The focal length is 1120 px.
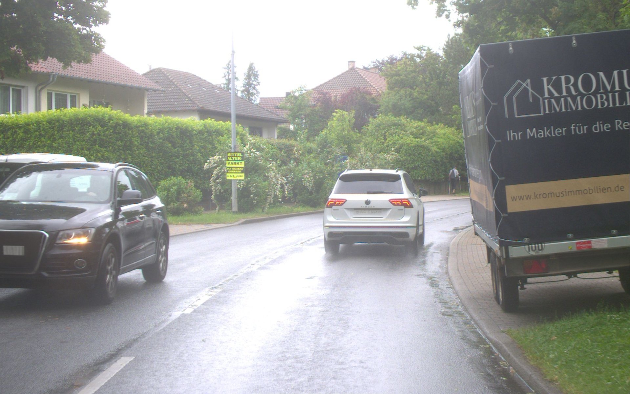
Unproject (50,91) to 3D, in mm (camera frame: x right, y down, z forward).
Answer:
(-11464, -4400, 49117)

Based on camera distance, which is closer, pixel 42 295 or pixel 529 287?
pixel 529 287

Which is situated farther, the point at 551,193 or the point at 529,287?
the point at 529,287

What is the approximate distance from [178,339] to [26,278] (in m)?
3.14

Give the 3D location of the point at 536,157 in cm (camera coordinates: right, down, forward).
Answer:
(216, -34, 1088)

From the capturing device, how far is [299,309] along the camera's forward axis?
12872 mm

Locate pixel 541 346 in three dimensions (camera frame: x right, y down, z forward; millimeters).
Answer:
(1938, 1288, 9520)

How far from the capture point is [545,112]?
35.5 ft

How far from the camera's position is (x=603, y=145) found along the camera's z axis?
10.8m

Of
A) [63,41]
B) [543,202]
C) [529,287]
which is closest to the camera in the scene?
[543,202]

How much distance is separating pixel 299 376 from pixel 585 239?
3.67 m

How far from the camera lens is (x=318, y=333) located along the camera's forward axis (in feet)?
36.3

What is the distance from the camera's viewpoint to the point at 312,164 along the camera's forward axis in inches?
1931

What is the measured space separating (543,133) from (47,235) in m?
5.74

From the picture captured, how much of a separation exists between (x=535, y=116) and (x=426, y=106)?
68481 mm

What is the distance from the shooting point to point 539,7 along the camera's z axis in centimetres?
3198

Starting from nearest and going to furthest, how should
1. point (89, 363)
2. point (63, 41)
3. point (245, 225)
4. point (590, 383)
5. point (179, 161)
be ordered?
point (590, 383), point (89, 363), point (63, 41), point (245, 225), point (179, 161)

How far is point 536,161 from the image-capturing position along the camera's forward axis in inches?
428

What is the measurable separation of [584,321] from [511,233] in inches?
42.7

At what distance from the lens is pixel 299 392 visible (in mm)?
7989

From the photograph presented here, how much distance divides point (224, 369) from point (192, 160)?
103 ft

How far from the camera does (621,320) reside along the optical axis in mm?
10322

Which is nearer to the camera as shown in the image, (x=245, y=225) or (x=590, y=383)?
(x=590, y=383)
